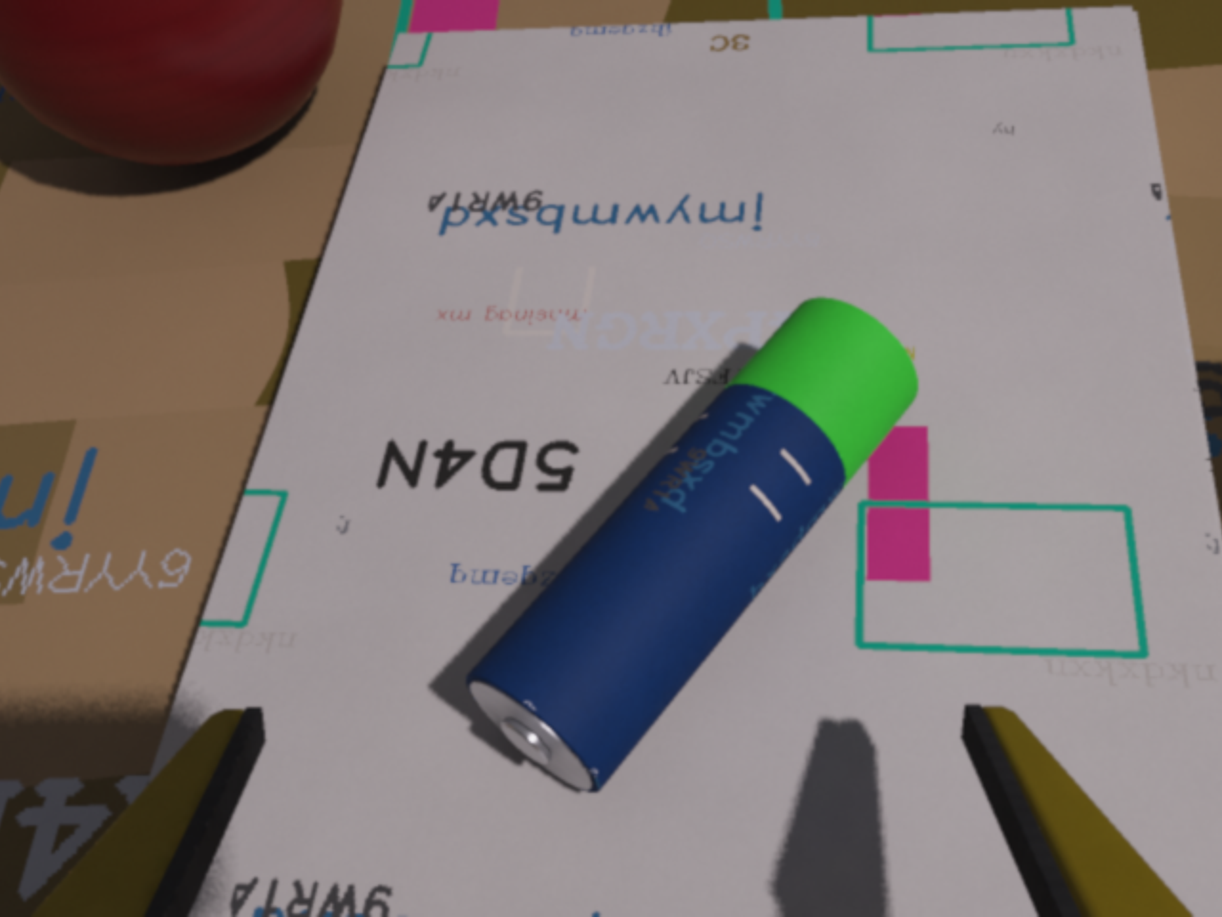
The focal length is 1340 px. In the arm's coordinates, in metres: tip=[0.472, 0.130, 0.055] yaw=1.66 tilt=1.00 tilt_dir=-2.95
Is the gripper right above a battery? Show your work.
Battery: at (694, 543)
Where the gripper would land if lowered straight down: (652, 823)
Gap right in the image ≈ 0.007 m
Gap up in the image ≈ 0.027 m
Image right, in the arm's axes = (cos(yaw), sin(yaw)) = (cos(1.66), sin(1.66)) = (-0.089, 0.996)
Image up, in the arm's axes = (-sin(yaw), cos(yaw)) = (-0.996, -0.089)
Move = gap right * image right + gap up * image up = 0.007 * (-0.089, 0.996) + 0.027 * (-0.996, -0.089) = (-0.028, 0.005) m
Target = tip + move = (0.472, 0.130) + (-0.028, 0.005) = (0.444, 0.135) m
Distance to move = sqrt((-0.028)^2 + 0.005^2) = 0.028 m
Lined up (within 0.02 m)? 0.028 >= 0.02, so no
